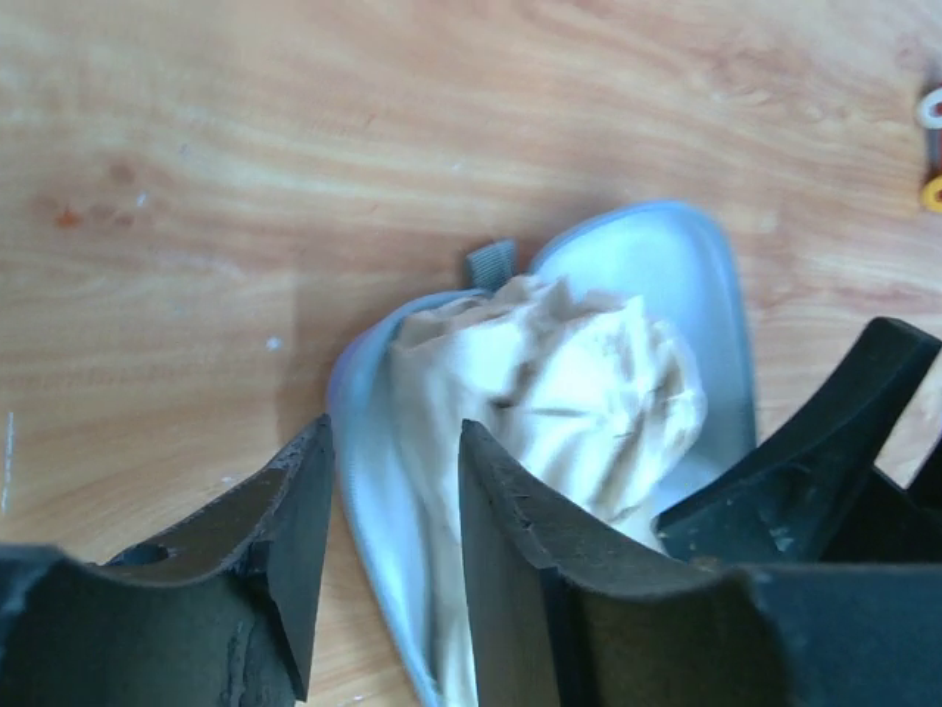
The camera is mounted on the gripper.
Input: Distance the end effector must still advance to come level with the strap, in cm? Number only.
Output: 8.8
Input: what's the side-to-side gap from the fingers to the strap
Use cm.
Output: right: 3.3
